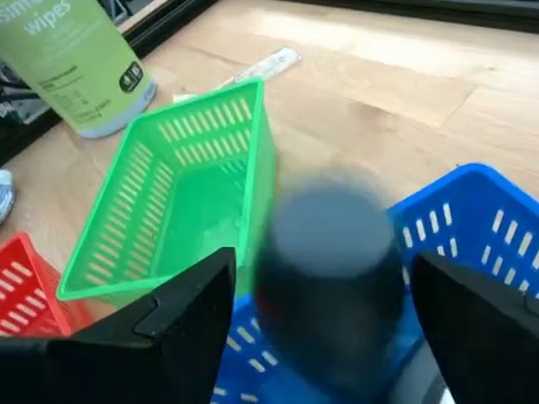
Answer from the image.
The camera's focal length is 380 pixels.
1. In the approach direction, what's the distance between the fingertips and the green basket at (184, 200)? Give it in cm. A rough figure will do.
19 cm
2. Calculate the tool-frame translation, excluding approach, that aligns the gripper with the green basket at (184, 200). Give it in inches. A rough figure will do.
left by 4 in / down by 2 in
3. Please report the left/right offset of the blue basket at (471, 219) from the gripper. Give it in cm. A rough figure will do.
right by 7 cm
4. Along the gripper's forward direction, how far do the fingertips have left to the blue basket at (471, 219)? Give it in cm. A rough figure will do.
5 cm
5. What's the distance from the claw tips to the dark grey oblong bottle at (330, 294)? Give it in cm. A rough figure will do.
1 cm
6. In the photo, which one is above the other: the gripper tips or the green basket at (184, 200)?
the green basket at (184, 200)
